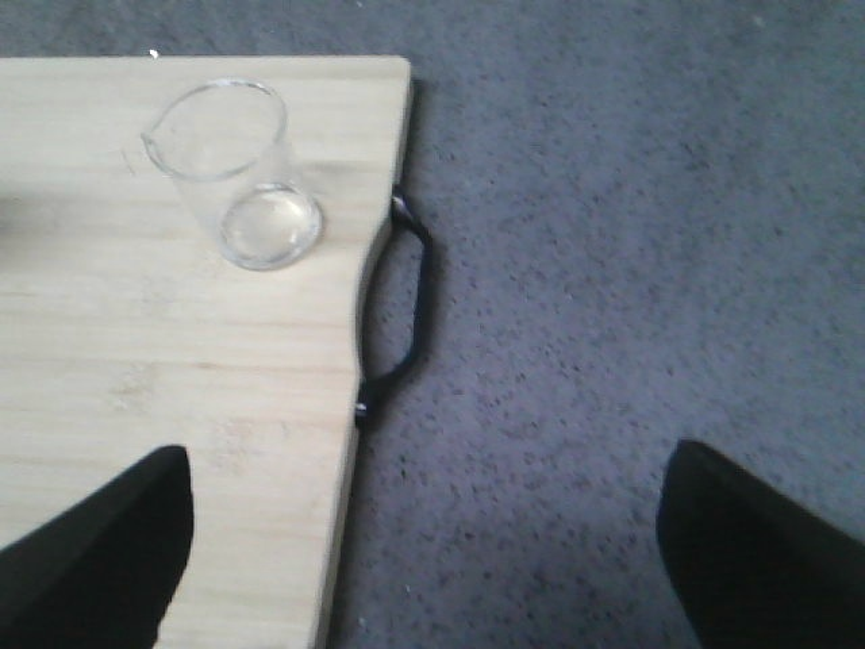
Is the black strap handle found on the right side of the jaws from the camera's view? no
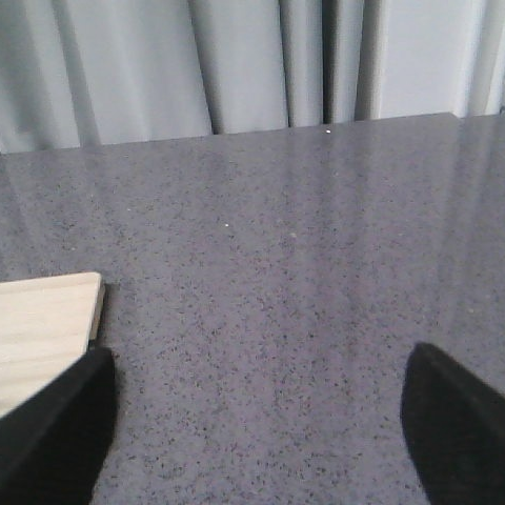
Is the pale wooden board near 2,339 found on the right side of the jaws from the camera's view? no
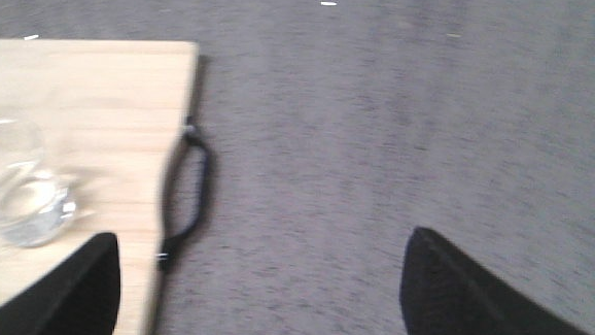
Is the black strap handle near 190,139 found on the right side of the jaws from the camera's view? no
